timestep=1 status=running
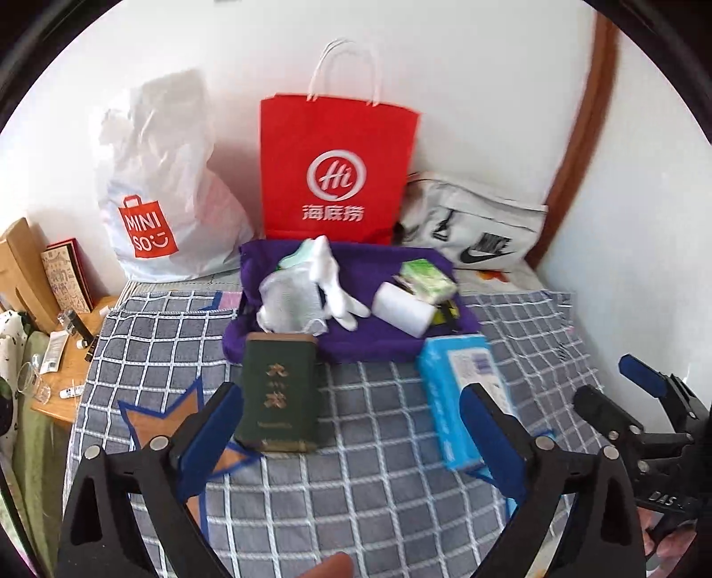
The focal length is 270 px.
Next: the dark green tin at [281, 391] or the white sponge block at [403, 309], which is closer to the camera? the dark green tin
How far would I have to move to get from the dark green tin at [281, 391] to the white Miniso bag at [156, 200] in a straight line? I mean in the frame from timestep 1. 0.277 meters
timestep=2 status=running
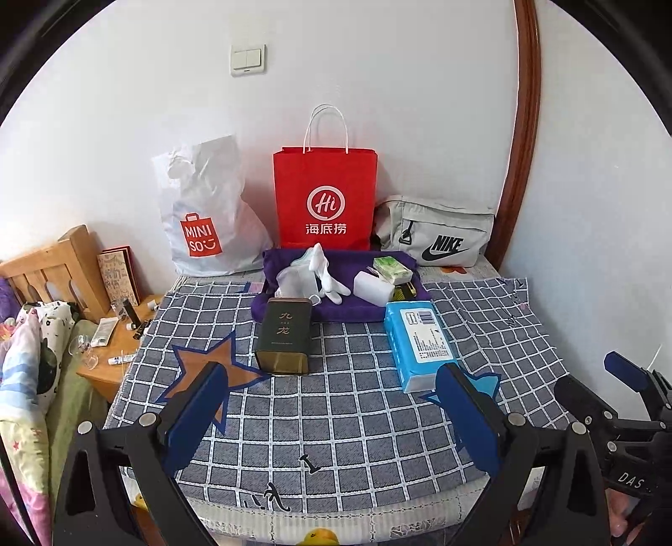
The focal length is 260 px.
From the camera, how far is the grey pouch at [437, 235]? 0.611 meters
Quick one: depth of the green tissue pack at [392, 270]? 0.527 meters
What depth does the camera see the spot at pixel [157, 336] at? 0.426 meters
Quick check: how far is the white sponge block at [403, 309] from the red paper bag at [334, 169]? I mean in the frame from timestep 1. 0.228 meters
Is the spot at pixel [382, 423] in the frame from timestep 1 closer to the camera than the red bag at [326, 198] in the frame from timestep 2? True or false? true
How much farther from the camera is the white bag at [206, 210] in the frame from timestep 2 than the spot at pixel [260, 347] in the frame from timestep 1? 0.177 meters
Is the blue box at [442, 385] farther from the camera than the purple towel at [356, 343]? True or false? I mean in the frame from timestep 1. false
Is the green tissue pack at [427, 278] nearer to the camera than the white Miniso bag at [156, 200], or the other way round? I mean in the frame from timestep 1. the white Miniso bag
